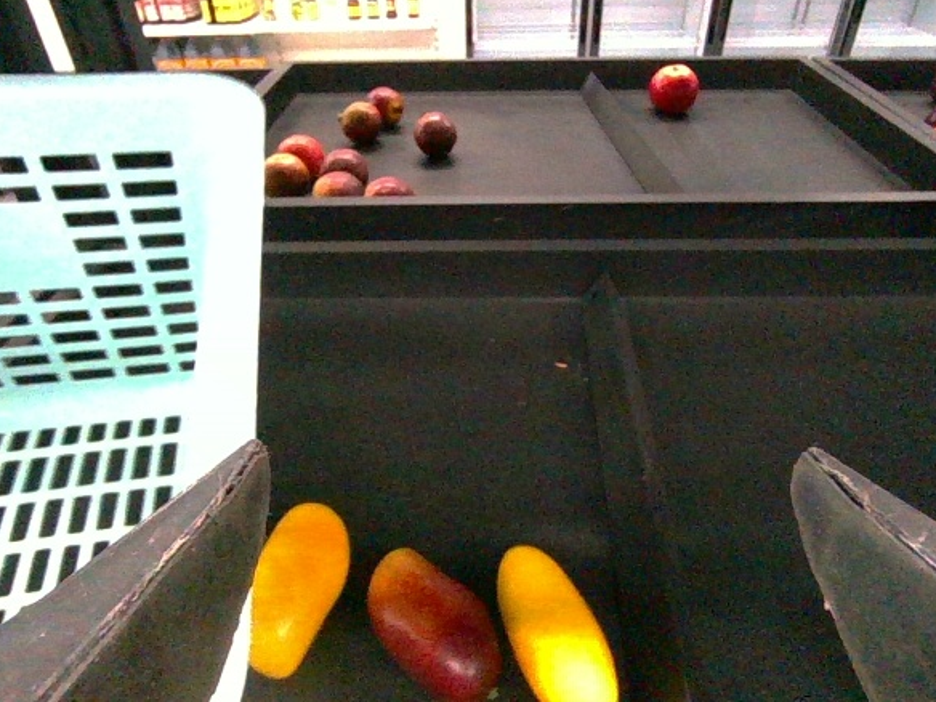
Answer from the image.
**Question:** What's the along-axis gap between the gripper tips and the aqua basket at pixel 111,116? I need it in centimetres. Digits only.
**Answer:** 21.3

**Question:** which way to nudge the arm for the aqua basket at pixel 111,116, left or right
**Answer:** left

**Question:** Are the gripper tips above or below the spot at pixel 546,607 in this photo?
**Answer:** above

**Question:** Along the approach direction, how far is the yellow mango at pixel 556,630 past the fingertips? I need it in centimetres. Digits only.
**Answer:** 18.7

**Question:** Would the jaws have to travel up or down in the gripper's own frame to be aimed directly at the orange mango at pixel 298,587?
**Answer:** down

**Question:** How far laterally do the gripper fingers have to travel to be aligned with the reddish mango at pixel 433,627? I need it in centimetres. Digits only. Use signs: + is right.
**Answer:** -3.9

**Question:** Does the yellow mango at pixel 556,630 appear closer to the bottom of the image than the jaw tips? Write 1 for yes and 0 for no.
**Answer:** 1

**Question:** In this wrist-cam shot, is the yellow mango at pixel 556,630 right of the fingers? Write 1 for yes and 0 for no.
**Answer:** 1

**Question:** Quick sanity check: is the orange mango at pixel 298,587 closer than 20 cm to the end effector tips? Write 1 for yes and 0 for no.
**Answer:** 0

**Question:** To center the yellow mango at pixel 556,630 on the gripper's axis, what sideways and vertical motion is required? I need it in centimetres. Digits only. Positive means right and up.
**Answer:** 4.3, -31.6

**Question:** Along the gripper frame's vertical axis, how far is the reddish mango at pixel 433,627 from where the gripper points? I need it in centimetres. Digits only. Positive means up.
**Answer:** -31.5

